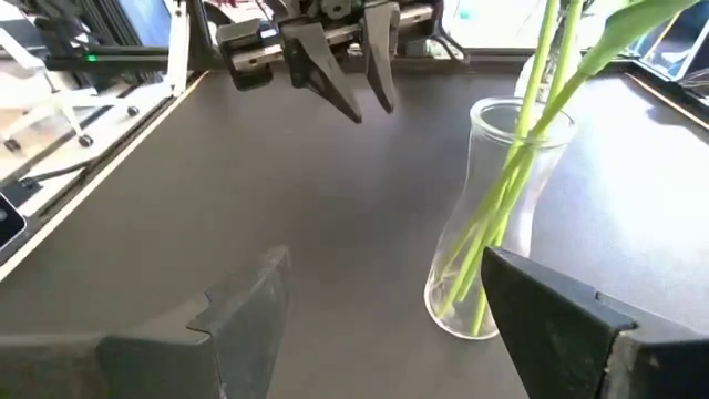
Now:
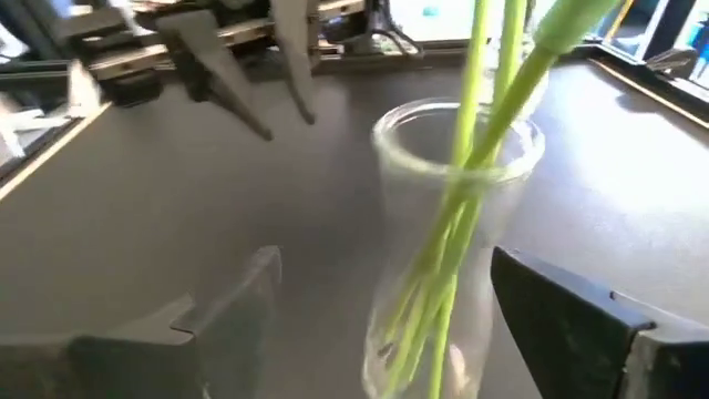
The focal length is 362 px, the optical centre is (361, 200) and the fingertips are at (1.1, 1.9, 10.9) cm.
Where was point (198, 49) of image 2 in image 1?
[310, 50]
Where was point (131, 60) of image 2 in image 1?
[257, 57]
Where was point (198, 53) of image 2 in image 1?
[310, 53]
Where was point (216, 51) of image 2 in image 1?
[324, 52]
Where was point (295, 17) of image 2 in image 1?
[381, 26]
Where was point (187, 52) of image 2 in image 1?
[302, 52]
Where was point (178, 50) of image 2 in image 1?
[295, 50]
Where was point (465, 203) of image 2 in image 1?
[522, 162]
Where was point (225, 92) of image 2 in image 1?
[322, 83]
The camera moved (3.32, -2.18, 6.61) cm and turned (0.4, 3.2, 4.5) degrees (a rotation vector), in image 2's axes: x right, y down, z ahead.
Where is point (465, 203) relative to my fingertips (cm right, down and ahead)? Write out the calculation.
Same point in image 1: (522, 162)
Lens distortion: small
With the camera's turn undone = (522, 162) rotated by (-0.4, -3.2, -4.5) degrees = (495, 154)
Shift in y = 154 - 203 = -49 px
Pixels from centre = 154 - 200 = -46 px
Depth = (focal length * move down - pixels from centre * move ahead) / shift = (362 * (-2.18) - (-46) * 6.61) / (-49) = (-789.16 - (-304.06)) / (-49) = -485.1 / (-49) = 9.9 cm
Right of the camera = (x - centre x) * depth / focal length = (465 - 361) * 9.9 / 362 = 2.8 cm
Down from the camera = (y - centre y) * depth / focal length = (203 - 200) * 9.9 / 362 = 0.1 cm
Offset = (right, down, depth) - fingertips = (2.8, 0.1, 9.9) - (1.1, 1.9, 10.9) = (1.7, -1.8, -1.0) cm
Between the fingers? no
